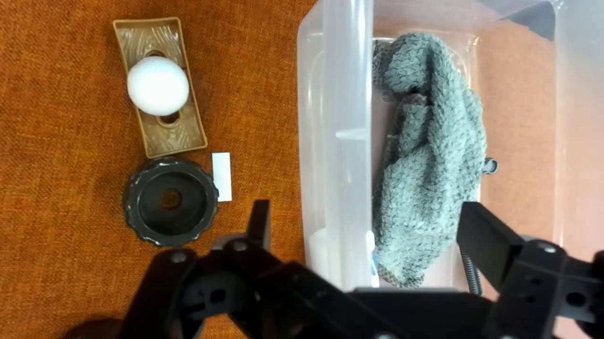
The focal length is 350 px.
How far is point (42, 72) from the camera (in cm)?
21.5
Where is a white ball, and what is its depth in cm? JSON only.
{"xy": [158, 83], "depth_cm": 20.8}
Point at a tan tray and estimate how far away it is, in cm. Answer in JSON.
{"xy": [149, 36], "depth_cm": 23.2}
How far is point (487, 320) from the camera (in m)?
0.08
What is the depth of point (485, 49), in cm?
29.8
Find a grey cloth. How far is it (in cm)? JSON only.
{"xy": [437, 142], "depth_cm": 25.0}
